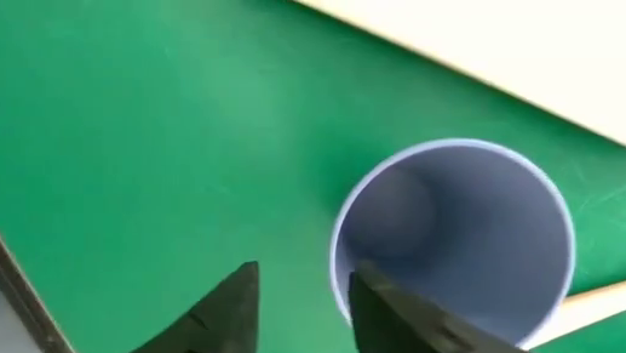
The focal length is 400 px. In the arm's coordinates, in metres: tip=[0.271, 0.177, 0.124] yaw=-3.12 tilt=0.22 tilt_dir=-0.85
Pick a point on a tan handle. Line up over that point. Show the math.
Tan handle: at (598, 303)
Where the gripper would land: (325, 207)
Gap right in the image ≈ 0.155 m
Gap up in the image ≈ -0.050 m
Image right, in the arm's axes = (cos(yaw), sin(yaw)) = (cos(-3.12), sin(-3.12)) = (-1.000, -0.022)
Image up, in the arm's axes = (-sin(yaw), cos(yaw)) = (0.022, -1.000)
Move = gap right * image right + gap up * image up = 0.155 * (-1.000, -0.022) + (-0.050) * (0.022, -1.000) = (-0.156, 0.047) m
Goal = tip + move = (0.271, 0.177) + (-0.156, 0.047) = (0.115, 0.224) m
Length of the move = sqrt((-0.156)^2 + 0.047^2) = 0.163 m
Already lined up (within 0.02 m)? 0.163 >= 0.02, so no
